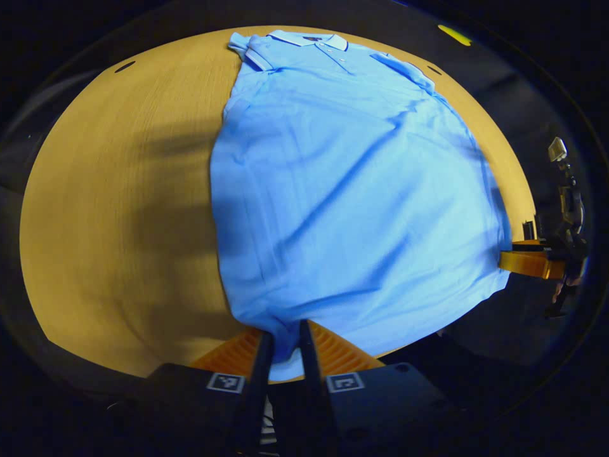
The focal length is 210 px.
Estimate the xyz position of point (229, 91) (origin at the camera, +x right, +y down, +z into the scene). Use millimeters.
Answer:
(-73, -162, 156)

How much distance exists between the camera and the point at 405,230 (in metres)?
0.156

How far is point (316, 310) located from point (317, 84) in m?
0.251

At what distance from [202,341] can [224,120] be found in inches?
7.76

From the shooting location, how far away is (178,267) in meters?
0.118

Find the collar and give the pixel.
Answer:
(311, 39)

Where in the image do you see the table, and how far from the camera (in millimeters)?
(121, 209), 114 millimeters

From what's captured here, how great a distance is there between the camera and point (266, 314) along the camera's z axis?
0.124 m

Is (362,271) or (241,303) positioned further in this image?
(362,271)

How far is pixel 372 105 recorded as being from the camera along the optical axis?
0.592 ft

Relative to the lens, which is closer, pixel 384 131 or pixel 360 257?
pixel 360 257

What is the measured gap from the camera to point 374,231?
0.150 metres

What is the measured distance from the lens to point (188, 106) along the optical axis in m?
0.144

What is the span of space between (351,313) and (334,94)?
23.6 cm

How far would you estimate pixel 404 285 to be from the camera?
0.496ft

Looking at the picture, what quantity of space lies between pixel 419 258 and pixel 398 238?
0.100 feet

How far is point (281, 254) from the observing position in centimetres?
13.1

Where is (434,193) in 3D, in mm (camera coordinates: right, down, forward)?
(129, -39, 171)

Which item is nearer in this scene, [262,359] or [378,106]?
[262,359]

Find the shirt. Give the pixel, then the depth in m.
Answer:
(350, 190), 0.151 m
